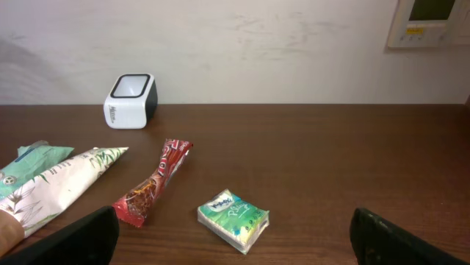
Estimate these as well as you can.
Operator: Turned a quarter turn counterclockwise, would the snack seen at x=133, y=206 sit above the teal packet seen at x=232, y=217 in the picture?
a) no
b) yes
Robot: a
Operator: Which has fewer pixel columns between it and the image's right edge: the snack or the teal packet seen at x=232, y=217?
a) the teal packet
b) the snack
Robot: a
